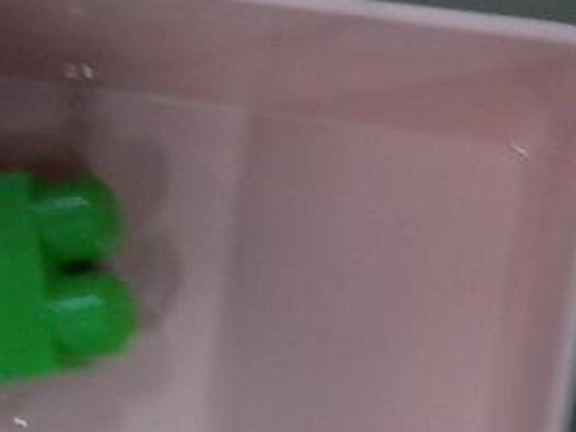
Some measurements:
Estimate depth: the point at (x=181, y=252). ~12.9 inches
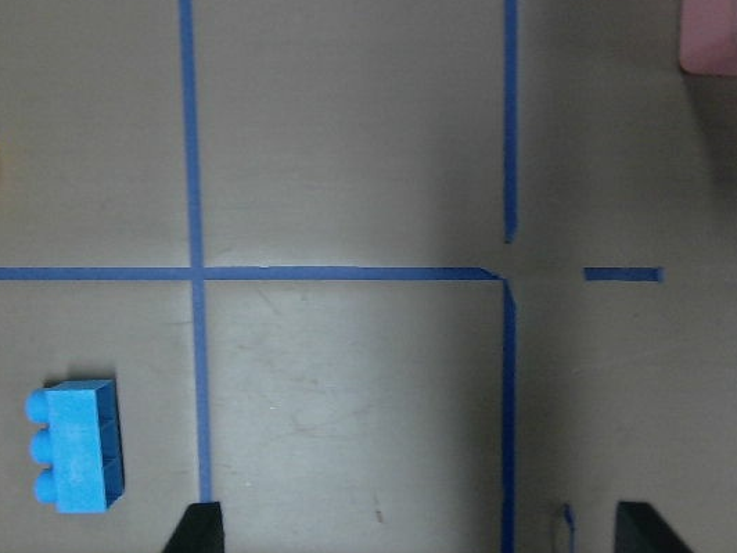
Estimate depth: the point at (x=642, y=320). ~19.3 inches
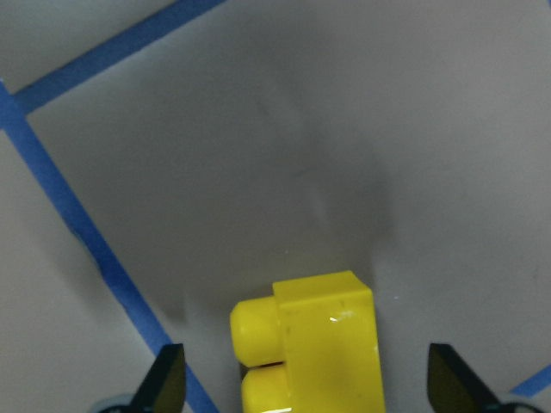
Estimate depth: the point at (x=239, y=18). ~6.8 inches
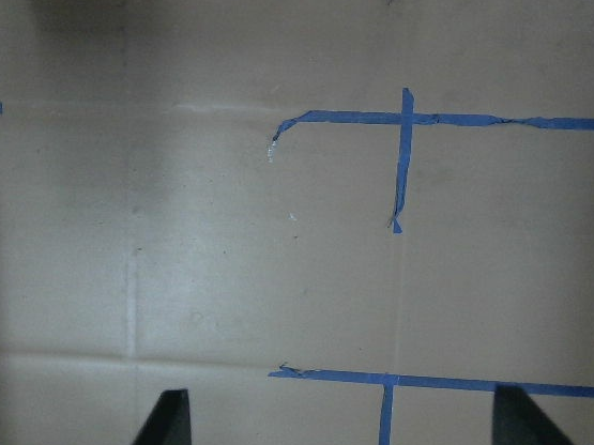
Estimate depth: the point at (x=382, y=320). ~18.1 inches
